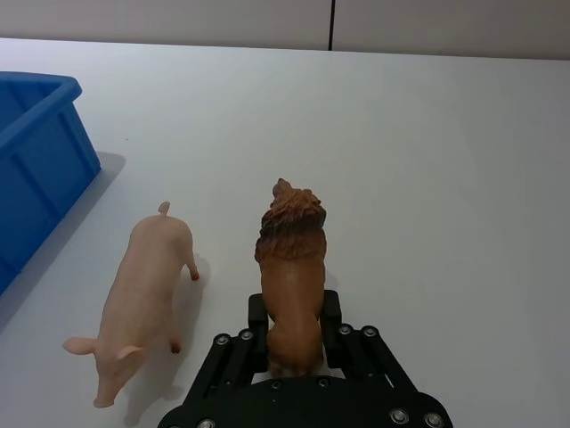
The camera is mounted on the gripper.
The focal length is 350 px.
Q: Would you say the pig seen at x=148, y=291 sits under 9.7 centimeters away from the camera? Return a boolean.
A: False
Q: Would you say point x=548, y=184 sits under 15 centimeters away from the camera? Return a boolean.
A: False
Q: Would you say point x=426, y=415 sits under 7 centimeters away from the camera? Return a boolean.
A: False
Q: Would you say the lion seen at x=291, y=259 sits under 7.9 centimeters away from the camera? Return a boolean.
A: False
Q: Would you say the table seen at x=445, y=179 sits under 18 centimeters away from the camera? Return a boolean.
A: False
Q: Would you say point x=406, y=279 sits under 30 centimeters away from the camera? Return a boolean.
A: True
